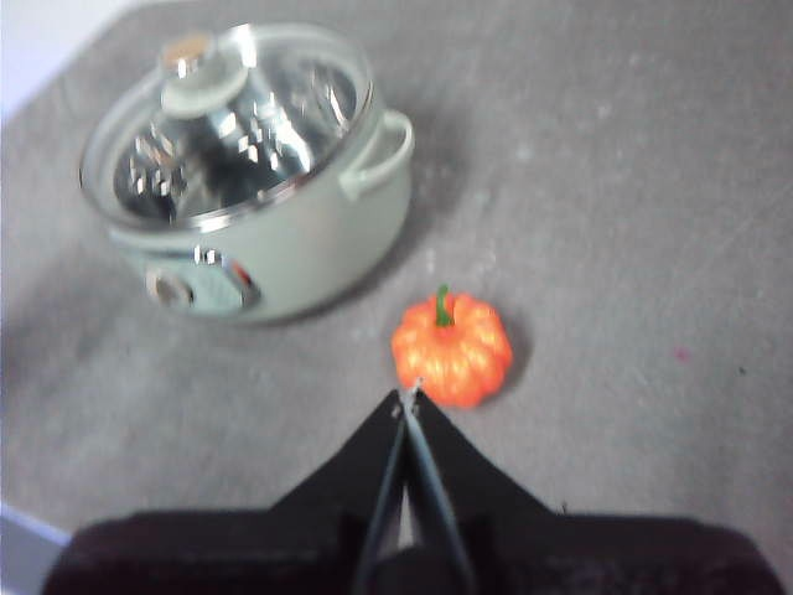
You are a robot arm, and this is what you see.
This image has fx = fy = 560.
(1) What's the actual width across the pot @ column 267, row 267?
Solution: 22.4 cm
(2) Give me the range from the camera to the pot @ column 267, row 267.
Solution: 39.8 cm
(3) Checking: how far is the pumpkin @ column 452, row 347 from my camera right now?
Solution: 36.7 cm
